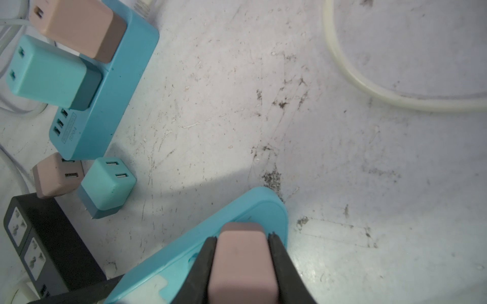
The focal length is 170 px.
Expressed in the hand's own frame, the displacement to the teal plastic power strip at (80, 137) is 0.161 m left, 0.017 m up and 0.100 m forward.
